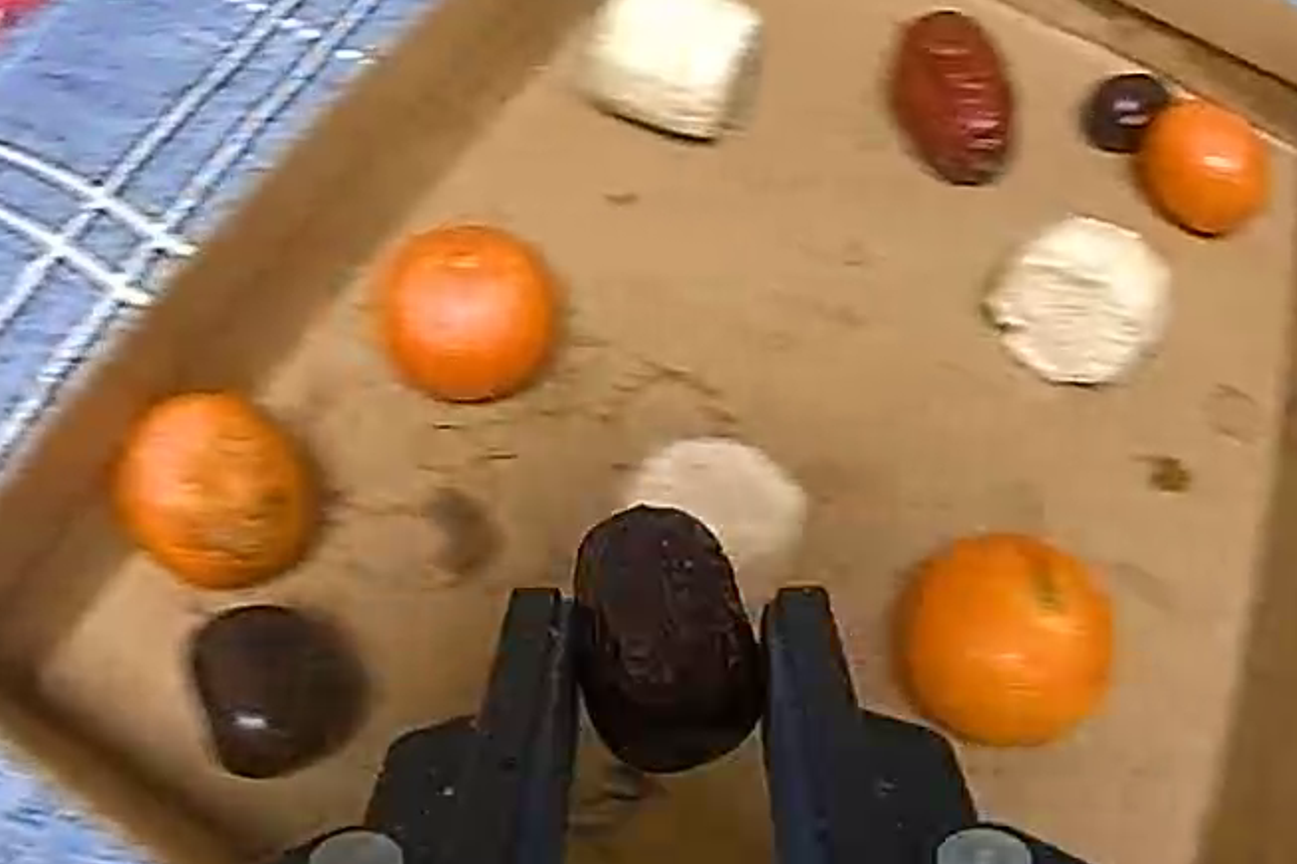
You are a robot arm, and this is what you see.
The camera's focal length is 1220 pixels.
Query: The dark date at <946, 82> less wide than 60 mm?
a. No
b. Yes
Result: b
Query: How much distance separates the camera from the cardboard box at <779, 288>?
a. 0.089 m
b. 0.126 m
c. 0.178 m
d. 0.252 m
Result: d
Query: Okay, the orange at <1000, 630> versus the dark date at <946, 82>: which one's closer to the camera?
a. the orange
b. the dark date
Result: a
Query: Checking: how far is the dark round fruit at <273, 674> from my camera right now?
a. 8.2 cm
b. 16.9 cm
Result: b
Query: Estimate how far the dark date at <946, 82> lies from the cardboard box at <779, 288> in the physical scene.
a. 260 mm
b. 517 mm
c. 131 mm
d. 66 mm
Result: d
